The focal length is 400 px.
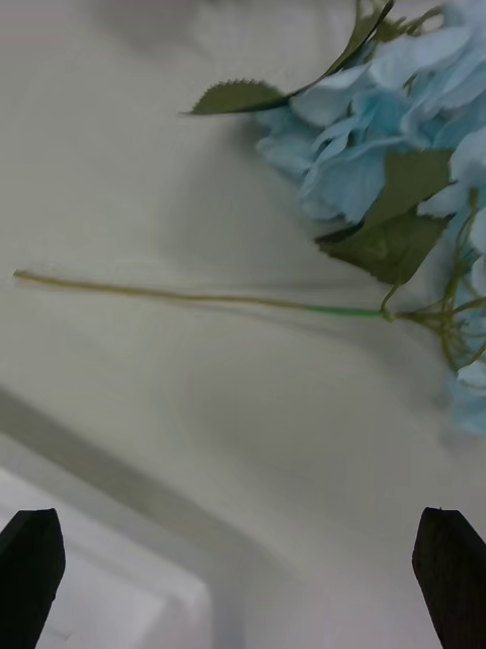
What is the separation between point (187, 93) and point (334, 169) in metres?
0.104

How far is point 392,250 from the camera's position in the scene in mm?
237

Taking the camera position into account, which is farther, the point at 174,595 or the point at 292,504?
the point at 292,504

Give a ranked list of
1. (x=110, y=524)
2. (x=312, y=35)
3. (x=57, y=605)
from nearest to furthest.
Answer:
(x=110, y=524), (x=57, y=605), (x=312, y=35)

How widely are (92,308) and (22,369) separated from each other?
0.155 feet

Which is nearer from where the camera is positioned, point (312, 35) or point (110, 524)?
point (110, 524)

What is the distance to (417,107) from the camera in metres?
0.153

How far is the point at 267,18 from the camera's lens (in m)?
0.226

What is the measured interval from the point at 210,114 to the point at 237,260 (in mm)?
84

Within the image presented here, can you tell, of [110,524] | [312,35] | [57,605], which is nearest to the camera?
[110,524]

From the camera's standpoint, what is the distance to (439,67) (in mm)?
134

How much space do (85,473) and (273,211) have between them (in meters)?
0.179

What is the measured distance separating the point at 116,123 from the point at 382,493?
0.873 ft

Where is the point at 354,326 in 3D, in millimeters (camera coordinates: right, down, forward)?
(69, 1, 240)

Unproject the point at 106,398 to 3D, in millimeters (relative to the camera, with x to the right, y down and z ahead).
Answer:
(-72, 39, 214)

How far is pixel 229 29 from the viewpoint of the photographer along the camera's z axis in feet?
0.730

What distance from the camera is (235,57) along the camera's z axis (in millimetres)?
223

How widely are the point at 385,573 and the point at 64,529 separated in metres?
0.197

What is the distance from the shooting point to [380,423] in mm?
245

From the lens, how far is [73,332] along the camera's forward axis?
0.689ft

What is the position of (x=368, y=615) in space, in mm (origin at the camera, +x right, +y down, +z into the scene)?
(80, 182, 247)

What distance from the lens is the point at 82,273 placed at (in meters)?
0.210
